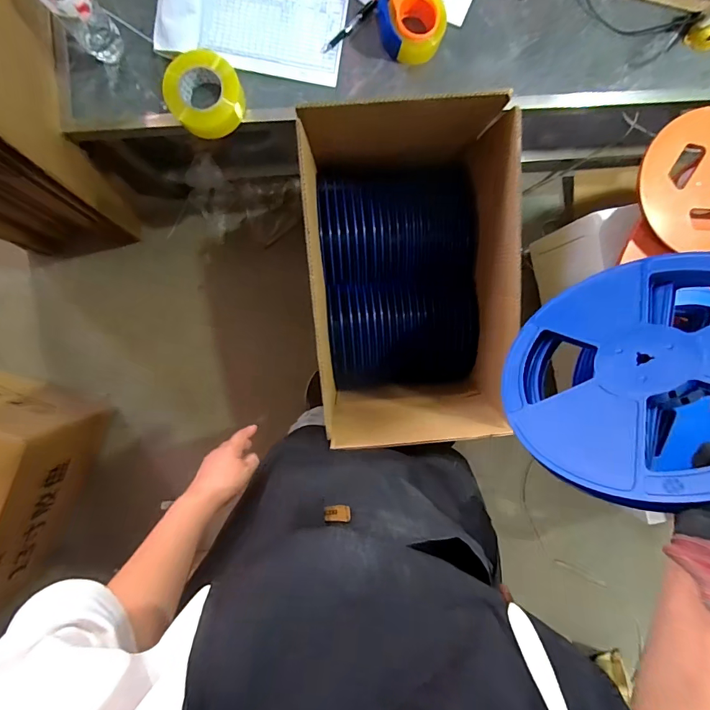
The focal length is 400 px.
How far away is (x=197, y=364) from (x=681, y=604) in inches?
49.99

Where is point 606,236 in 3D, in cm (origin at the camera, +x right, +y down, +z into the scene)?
(53.5, -25.2, 82.6)

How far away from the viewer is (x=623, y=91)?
0.793 metres

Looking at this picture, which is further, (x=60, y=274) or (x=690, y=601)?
(x=60, y=274)

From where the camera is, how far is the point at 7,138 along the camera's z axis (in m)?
0.601

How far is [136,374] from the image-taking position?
1.253m

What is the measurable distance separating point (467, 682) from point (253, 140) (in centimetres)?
116.8

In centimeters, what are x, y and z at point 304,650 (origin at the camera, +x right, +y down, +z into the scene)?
(-2.6, 15.4, 21.2)

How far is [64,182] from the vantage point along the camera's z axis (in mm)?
776

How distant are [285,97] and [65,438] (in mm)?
996

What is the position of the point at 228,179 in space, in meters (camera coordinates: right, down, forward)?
(-0.345, -0.483, 1.085)

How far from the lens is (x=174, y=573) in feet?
1.338

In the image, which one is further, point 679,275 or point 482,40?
point 482,40

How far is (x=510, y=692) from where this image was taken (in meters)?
0.196

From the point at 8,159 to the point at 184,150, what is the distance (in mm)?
406

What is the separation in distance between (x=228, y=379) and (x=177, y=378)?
0.154 m

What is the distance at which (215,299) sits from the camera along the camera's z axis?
50.55 inches

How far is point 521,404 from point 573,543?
1124 millimetres

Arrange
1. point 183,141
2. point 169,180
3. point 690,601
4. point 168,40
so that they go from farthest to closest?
point 169,180 > point 183,141 > point 168,40 > point 690,601

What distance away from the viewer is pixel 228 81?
744mm

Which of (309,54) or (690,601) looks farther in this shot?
(309,54)

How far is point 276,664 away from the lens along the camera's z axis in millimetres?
203

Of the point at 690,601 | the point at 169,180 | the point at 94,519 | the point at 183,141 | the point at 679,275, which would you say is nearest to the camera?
the point at 690,601
